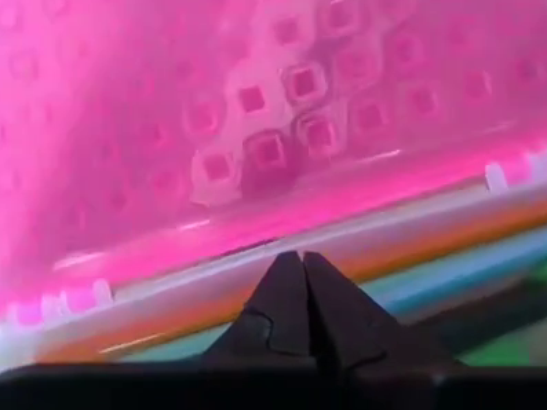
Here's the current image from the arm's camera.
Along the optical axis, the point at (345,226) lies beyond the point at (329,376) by 7.4 cm.
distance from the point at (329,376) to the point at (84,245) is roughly 11.8 cm
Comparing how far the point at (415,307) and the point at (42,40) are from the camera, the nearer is the point at (415,307).
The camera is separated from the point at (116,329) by 14.4 cm.
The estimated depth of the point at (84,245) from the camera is 15.9 cm.
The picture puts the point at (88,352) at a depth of 14.4 cm.
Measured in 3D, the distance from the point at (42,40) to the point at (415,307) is 17.1 cm.
